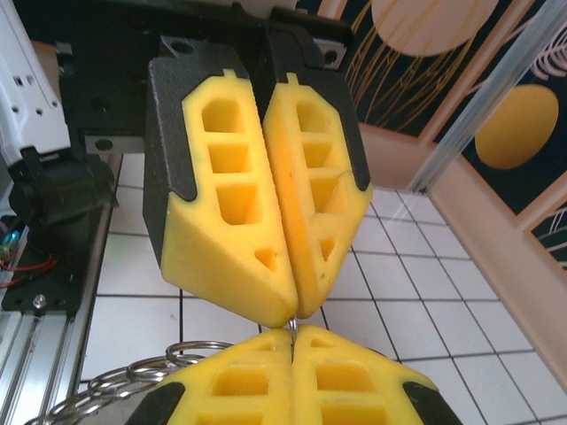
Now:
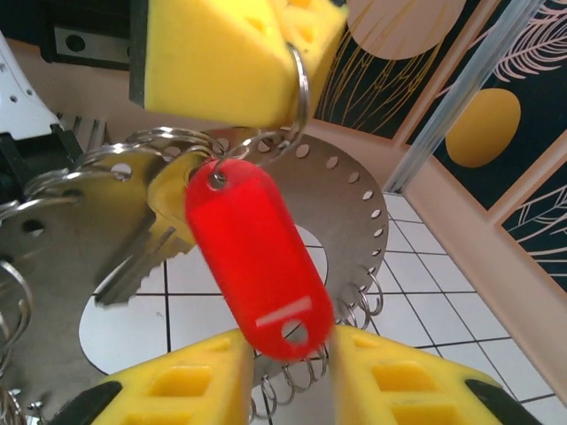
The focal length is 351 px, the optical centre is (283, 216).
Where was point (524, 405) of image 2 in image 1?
[544, 424]
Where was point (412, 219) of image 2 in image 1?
[435, 220]
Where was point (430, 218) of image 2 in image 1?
[455, 220]
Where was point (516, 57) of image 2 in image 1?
[556, 52]
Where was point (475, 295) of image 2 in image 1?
[498, 303]
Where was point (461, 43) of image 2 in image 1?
[495, 37]
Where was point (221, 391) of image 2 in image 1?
on the gripper
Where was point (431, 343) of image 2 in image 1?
[447, 354]
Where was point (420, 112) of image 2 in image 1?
[448, 110]
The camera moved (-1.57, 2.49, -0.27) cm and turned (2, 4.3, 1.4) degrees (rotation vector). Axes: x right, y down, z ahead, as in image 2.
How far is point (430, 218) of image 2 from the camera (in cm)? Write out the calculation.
In image 1: (455, 220)
Lens distortion: small
Corrected for the turn = (455, 220) rotated by (-2, -4.3, -1.4) degrees = (424, 228)
Disparity in y = 228 - 218 = 10 px
Pixels from centre = 228 - 216 = 12 px
Depth = (focal length * move down - pixels from centre * move ahead) / disparity = (351 * 2.49 - 12 * (-0.27)) / 10 = (873.99 - (-3.24)) / 10 = 877.23 / 10 = 87.7 cm
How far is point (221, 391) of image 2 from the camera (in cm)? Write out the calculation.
In image 1: it moves with the camera, so can't triangulate
Depth by eye ~ 6.1 cm
